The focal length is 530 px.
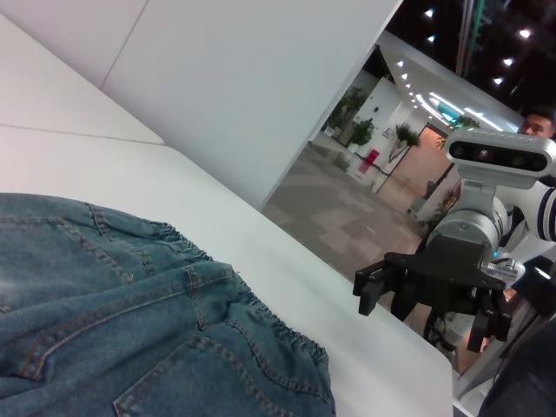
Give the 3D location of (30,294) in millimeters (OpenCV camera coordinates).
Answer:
(-159, 55, 353)

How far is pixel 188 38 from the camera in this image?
935 mm

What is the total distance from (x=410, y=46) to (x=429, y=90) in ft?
1.580

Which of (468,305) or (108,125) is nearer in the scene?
(468,305)

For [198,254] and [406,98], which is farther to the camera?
[406,98]

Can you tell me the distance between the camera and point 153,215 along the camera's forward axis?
0.611 meters

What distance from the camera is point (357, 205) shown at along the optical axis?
4.881 m

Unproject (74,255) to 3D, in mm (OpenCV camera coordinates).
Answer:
(-156, 35, 422)

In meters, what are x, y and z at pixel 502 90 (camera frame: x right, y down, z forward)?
(2.366, -1.241, 5.486)

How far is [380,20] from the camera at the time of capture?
0.840 meters

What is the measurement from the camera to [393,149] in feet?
18.116

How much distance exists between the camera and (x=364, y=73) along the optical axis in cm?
550.3

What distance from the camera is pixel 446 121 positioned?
5374 mm

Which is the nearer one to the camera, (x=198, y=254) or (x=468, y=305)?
(x=468, y=305)

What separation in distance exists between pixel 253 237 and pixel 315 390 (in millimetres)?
350

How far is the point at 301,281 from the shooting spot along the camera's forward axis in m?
0.713

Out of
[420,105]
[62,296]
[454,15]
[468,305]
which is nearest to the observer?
[62,296]

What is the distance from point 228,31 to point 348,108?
190.00 inches

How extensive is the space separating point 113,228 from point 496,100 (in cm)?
569.7

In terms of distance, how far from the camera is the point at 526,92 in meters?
5.260

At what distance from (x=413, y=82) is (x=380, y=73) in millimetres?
344

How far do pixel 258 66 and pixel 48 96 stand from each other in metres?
0.339

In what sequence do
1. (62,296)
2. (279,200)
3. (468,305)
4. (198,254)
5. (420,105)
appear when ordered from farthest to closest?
(420,105) > (279,200) > (198,254) > (468,305) > (62,296)
